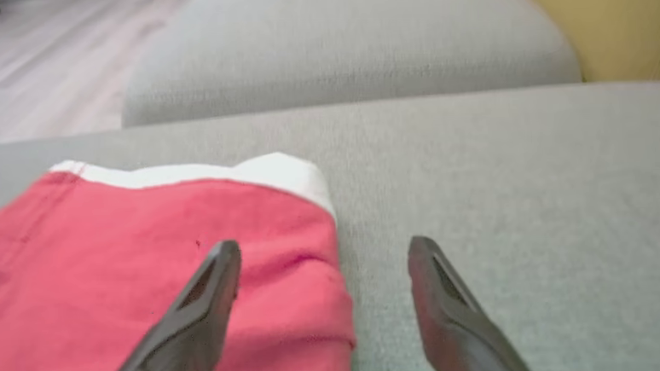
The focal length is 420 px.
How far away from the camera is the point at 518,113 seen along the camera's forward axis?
30.6 centimetres

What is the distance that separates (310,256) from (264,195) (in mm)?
35

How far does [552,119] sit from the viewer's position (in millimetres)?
294

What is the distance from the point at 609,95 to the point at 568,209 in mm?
169

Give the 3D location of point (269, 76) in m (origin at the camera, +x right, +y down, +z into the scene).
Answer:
(-0.069, -0.122, 0.482)

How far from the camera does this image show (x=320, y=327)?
0.13 meters

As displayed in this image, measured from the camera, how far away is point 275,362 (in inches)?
5.13

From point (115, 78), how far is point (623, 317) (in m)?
1.56

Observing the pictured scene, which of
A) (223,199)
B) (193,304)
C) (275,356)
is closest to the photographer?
(193,304)

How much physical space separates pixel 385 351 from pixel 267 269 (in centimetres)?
5.5

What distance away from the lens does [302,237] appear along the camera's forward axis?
169 mm

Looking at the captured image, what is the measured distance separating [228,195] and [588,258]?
161 millimetres

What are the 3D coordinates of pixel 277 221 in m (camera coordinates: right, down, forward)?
(-0.022, 0.015, 0.174)

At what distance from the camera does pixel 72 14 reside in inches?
85.91

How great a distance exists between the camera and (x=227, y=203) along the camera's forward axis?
0.18 meters

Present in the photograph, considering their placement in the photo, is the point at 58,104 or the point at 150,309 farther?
the point at 58,104

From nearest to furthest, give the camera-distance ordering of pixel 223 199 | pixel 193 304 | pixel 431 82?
pixel 193 304
pixel 223 199
pixel 431 82

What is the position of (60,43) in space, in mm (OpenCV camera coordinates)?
(-1160, -612, 1807)

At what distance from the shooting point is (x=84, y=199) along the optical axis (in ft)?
0.63

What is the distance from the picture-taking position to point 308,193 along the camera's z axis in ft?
0.60

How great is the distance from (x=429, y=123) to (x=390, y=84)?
184mm

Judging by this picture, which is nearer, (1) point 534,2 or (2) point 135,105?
(2) point 135,105

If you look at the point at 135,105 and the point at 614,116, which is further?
the point at 135,105
